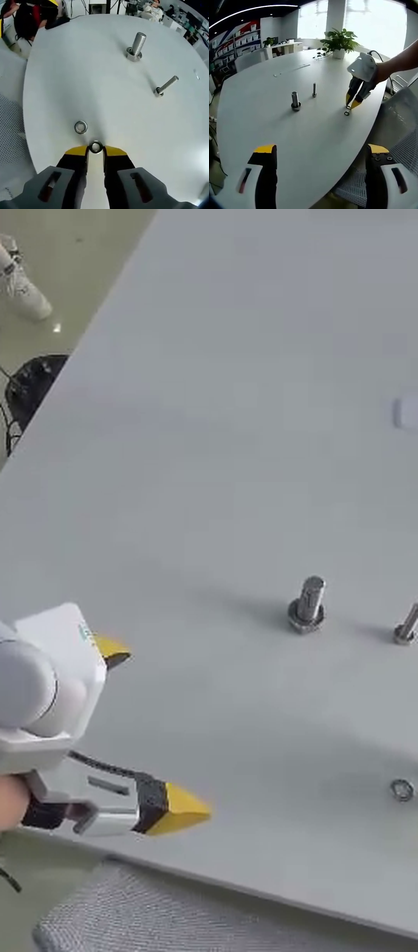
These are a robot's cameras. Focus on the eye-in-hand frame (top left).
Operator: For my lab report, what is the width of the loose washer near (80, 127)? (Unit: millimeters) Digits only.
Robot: 19
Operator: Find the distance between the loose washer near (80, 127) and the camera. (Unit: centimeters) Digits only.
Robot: 13.1
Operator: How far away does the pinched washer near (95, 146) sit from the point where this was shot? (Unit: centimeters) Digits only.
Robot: 12.1
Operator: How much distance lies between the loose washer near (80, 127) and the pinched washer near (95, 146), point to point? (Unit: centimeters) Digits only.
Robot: 3.5
